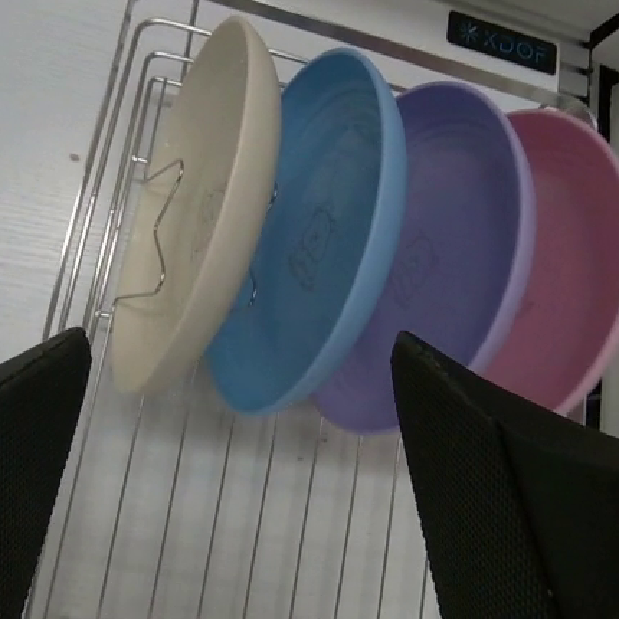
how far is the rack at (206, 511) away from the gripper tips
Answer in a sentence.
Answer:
Right now, the rack is 26.9 cm from the gripper tips.
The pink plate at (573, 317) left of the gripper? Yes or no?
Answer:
no
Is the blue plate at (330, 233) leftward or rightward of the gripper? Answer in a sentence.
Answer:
From the hand's current position, the blue plate at (330, 233) is to the right.
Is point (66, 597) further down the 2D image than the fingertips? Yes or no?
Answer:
Yes.
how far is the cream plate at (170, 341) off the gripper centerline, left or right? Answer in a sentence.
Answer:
The lateral shift required before the jaws line up with the cream plate at (170, 341) is 3.1 cm to the left.
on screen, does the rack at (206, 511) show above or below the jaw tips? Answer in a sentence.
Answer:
In the picture, the rack at (206, 511) is below the jaw tips.
